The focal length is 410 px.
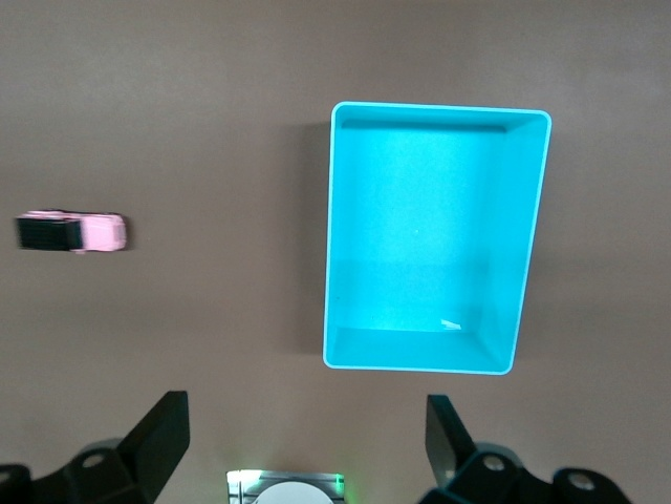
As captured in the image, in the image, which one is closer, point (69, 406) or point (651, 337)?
point (651, 337)

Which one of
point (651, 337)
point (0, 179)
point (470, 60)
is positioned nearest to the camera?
point (470, 60)

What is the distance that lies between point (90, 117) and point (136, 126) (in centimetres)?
6.4

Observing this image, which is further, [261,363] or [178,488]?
[178,488]

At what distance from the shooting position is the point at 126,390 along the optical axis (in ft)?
2.130

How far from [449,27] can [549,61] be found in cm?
14.1

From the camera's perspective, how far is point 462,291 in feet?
1.970

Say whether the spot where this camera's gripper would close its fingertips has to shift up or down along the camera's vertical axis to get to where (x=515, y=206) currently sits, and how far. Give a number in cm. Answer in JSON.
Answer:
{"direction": "up", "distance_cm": 12.0}

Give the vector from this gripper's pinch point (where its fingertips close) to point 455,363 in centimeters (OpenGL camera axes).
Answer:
(16.5, -8.5, -36.8)

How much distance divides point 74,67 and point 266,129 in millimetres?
268

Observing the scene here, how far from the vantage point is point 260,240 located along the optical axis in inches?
23.23

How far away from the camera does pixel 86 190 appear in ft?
1.895

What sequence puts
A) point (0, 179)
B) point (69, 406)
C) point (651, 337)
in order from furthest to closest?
point (69, 406), point (651, 337), point (0, 179)

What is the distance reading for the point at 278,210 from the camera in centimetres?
57.9

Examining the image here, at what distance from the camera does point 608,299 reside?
603 millimetres

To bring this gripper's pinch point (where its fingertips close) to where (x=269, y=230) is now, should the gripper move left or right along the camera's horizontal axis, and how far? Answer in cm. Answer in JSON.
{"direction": "left", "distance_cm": 8.7}

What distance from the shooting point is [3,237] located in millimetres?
595

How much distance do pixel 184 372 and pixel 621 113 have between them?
2.421ft

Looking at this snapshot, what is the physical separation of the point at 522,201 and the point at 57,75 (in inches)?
24.88

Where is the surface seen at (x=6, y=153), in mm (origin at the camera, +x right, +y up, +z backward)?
(-467, 141, -567)

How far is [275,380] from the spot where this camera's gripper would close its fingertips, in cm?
50.6

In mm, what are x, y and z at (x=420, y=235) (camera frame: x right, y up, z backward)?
(119, 26, -584)

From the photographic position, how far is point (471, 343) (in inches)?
22.94

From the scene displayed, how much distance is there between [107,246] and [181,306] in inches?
5.28

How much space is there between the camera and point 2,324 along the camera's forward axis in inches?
24.63

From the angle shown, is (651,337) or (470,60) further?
(651,337)

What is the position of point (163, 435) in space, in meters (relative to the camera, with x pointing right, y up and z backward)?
(-0.056, -0.058, -0.128)
